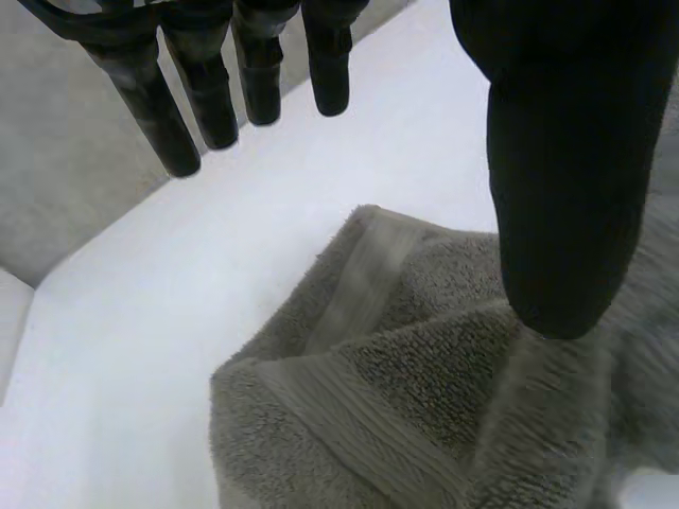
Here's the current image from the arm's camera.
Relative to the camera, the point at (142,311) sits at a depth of 44 centimetres.
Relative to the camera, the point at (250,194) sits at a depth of 49 centimetres.
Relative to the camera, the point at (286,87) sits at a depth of 64 centimetres.
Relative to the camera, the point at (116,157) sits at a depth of 59 centimetres.
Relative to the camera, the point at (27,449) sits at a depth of 38 centimetres.
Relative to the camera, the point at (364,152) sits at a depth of 44 centimetres.
